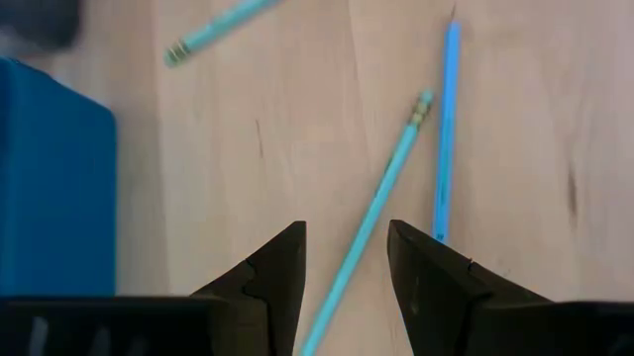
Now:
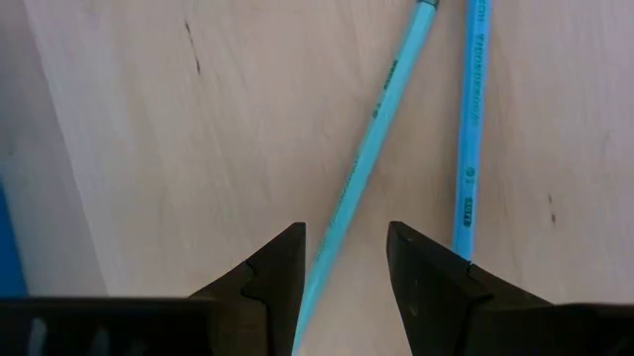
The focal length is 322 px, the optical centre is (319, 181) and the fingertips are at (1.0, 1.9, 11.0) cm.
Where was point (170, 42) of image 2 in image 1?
[245, 132]
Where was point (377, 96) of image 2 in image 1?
[379, 180]
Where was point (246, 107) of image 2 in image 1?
[290, 182]
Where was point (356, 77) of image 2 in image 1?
[364, 169]
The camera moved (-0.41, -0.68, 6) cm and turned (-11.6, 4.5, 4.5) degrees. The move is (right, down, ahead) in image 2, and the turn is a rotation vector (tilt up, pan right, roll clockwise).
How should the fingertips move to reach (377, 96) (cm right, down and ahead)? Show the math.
In image 1: (379, 180)
Lens distortion: small
With the camera's turn undone = (379, 180) rotated by (11.6, -4.5, -4.5) degrees = (351, 110)
Disparity in x = 351 − 377 = -26 px
Pixels from centre = 351 − 319 = 32 px
Depth = (focal length × move right − pixels from centre × move ahead) ÷ disparity = (322 × (-0.41) − 32 × 6) ÷ (-26) = (-132.02 − 192) ÷ (-26) = -324.02 ÷ (-26) = 12.5 cm
Right of the camera = (x − centre x) × depth ÷ focal length = (377 − 319) × 12.5 ÷ 322 = 2.3 cm
Down from the camera = (y − centre y) × depth ÷ focal length = (96 − 181) × 12.5 ÷ 322 = -3.3 cm
Offset = (right, down, depth) − fingertips = (2.3, -3.3, 12.5) − (1.0, 1.9, 11.0) = (1.3, -5.2, 1.5) cm
Between the fingers? no
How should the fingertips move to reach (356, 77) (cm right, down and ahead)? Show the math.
In image 1: (364, 169)
Lens distortion: small
With the camera's turn undone = (364, 169) rotated by (11.6, -4.5, -4.5) degrees = (336, 100)
Disparity in y = 100 − 77 = 23 px
Pixels from centre = 100 − 181 = -81 px
Depth = (focal length × move down − pixels from centre × move ahead) ÷ disparity = (322 × (-0.68) − (-81) × 6) ÷ 23 = (-218.96 − (-486)) ÷ 23 = 267.04 ÷ 23 = 11.6 cm
Right of the camera = (x − centre x) × depth ÷ focal length = (356 − 319) × 11.6 ÷ 322 = 1.3 cm
Down from the camera = (y − centre y) × depth ÷ focal length = (77 − 181) × 11.6 ÷ 322 = -3.7 cm
Offset = (right, down, depth) − fingertips = (1.3, -3.7, 11.6) − (1.0, 1.9, 11.0) = (0.3, -5.6, 0.6) cm
Between the fingers? no
